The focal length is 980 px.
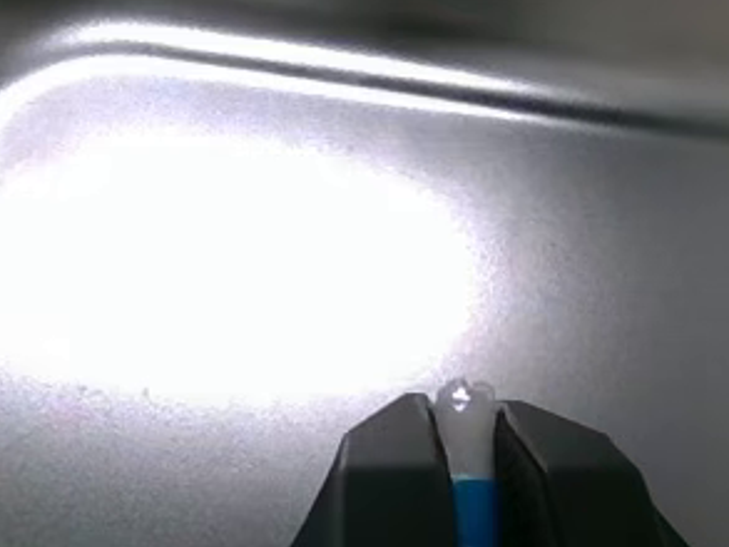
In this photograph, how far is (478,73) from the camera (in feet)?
0.384

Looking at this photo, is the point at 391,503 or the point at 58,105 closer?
the point at 391,503

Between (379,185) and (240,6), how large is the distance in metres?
0.026

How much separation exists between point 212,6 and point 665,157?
5.6 centimetres

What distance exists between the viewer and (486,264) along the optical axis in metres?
0.110

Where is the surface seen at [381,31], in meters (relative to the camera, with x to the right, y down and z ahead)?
(0.002, -0.028, 0.115)

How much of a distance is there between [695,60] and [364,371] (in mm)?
55

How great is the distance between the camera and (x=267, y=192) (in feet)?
0.363

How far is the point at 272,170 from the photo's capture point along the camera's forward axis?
11.2 cm

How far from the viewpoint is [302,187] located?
0.365ft

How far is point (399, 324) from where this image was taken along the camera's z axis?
10.6 centimetres

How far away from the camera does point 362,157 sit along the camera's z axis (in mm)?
114

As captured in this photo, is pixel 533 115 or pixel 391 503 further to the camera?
pixel 533 115

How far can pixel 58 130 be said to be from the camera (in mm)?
110

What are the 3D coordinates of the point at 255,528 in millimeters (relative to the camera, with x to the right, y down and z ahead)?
(-11, 26, 95)

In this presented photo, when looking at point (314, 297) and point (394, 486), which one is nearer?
point (394, 486)

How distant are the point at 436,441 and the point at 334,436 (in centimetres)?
1.6
